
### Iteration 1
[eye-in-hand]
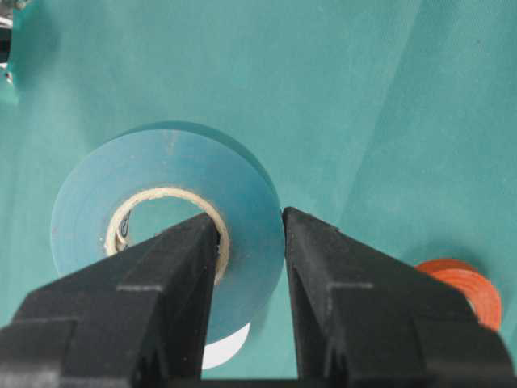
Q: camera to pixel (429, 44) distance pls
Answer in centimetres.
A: 31.2 cm.
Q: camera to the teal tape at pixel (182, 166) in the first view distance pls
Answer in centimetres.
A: 15.1 cm.
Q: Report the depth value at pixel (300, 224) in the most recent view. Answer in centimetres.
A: 12.8 cm.

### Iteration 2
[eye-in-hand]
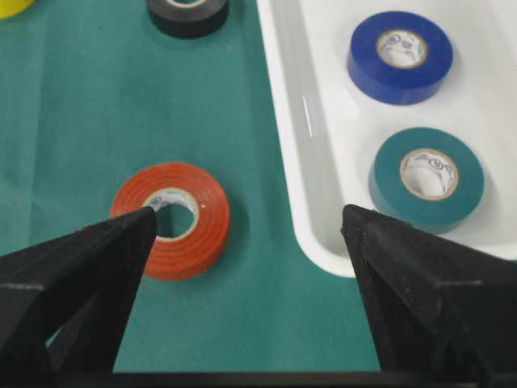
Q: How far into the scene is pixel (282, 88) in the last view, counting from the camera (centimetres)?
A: 33.4 cm.

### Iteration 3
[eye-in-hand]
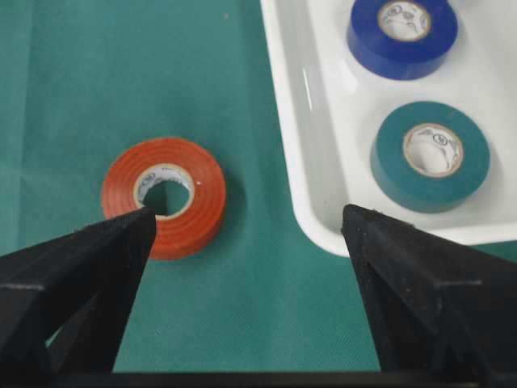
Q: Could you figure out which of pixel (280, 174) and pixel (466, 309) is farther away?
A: Pixel (280, 174).
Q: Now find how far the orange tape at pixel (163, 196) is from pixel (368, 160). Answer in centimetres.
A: 13.2 cm.
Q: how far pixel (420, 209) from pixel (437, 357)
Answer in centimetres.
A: 22.9 cm.
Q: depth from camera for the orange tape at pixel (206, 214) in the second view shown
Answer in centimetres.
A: 32.2 cm.
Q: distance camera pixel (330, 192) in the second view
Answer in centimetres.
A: 34.7 cm.
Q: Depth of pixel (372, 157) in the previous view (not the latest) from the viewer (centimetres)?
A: 36.0 cm.
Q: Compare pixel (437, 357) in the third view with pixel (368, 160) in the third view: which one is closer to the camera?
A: Pixel (437, 357) in the third view.
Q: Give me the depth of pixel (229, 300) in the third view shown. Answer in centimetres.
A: 30.1 cm.
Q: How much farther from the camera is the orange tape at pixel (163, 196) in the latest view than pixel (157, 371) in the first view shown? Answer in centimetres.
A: 23.8 cm.
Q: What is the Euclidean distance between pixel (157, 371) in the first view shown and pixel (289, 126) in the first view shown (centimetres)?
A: 25.3 cm.
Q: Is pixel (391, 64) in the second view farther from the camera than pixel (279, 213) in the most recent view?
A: Yes.
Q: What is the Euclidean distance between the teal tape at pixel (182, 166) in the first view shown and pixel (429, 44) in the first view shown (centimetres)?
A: 21.9 cm.
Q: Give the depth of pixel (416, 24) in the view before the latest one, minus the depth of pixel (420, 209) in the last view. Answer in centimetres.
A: 7.1 cm.
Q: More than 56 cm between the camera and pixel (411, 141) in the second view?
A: No.
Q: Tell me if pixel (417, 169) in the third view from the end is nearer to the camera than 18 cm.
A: No.
